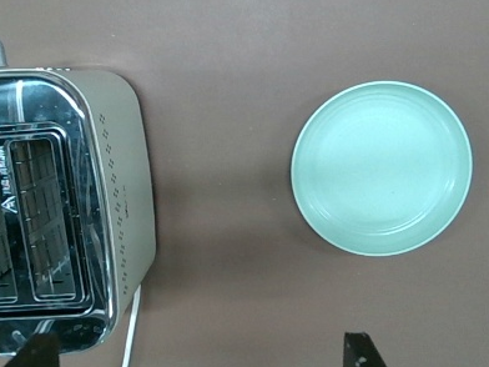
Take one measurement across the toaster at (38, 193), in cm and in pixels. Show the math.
True span ~ 24.3 cm
Edges: (18, 68), (65, 350)
Span in pixels = sqrt((65 - 18)**2 + (350 - 68)**2) = 286 px
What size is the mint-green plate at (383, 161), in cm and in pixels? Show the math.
True span ~ 19.9 cm
Edges: (292, 168), (472, 168)
Span in pixels = 472 - 292 = 180 px
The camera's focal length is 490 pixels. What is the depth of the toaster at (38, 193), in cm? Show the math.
Depth = focal length * true span / span in pixels = 490 * 24.3 / 286 = 41.6 cm
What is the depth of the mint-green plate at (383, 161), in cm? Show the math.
Depth = focal length * true span / span in pixels = 490 * 19.9 / 180 = 54.2 cm
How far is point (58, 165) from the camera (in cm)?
39.0
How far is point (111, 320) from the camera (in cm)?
42.0
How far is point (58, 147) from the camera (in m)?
0.386
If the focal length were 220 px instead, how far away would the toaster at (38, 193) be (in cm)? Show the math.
Depth = focal length * true span / span in pixels = 220 * 24.3 / 286 = 18.7 cm
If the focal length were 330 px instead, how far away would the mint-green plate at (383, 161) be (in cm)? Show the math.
Depth = focal length * true span / span in pixels = 330 * 19.9 / 180 = 36.5 cm
